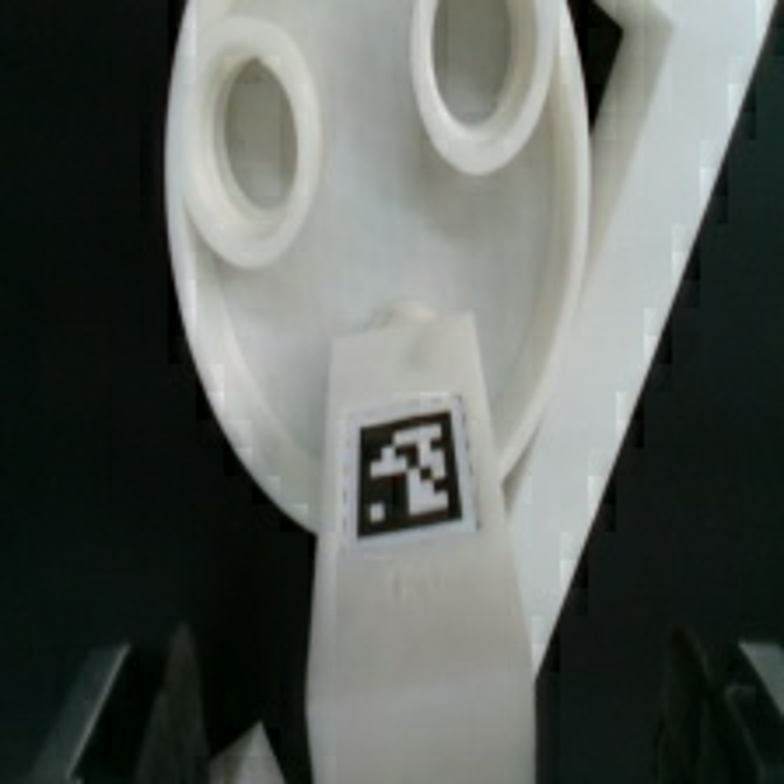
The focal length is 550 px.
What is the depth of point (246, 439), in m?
0.147
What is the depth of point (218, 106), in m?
0.143
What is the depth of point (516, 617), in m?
0.090
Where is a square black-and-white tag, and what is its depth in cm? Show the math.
Position in the image: (407, 474)
Edges: (343, 474), (465, 463)
Size in the image = √((465 - 343)² + (474 - 463)²) = 122 px
Physical size ≈ 2.5 cm
Distance from the camera = focal length × physical size / size in the image = 550 × 2.5 / 122 = 11.3 cm
